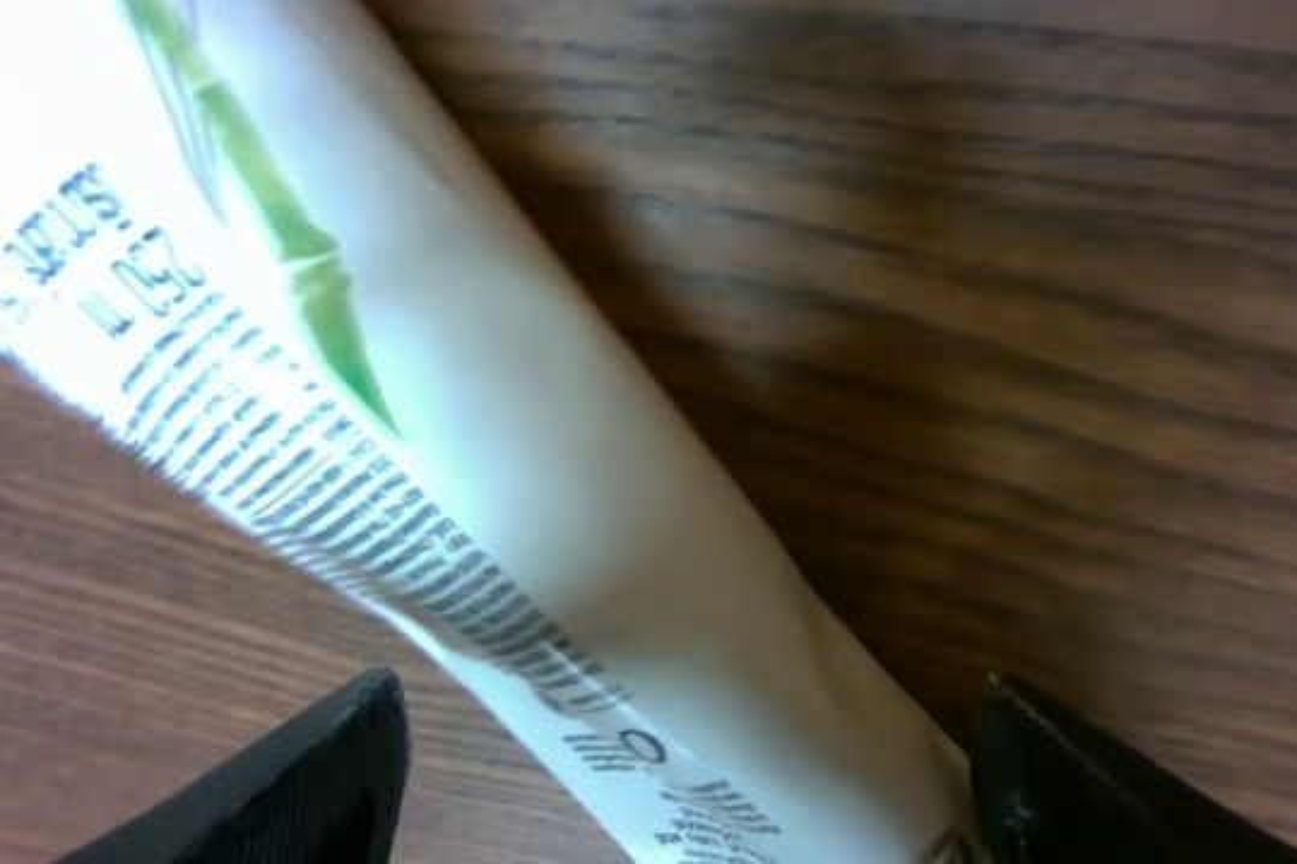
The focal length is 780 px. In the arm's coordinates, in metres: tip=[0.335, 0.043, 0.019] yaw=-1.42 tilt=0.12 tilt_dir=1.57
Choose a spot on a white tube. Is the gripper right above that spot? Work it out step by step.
White tube: pixel (246, 258)
Where the gripper would land: (684, 714)
Offset right in the picture ≈ -0.045 m
Offset up in the picture ≈ 0.053 m
Picture right, in the arm's axes = (cos(yaw), sin(yaw)) = (cos(-1.42), sin(-1.42)) = (0.150, -0.989)
Picture up, in the arm's axes = (-sin(yaw), cos(yaw)) = (0.989, 0.150)
Move = offset right × picture right + offset up × picture up = -0.045 × (0.150, -0.989) + 0.053 × (0.989, 0.150) = (0.046, 0.052) m
New position = tip + move = (0.335, 0.043) + (0.046, 0.052) = (0.381, 0.095) m
Length of the move = √(0.046² + 0.052²) = 0.069 m
Lined up (within 0.02 m)? 0.069 ≥ 0.02, so no
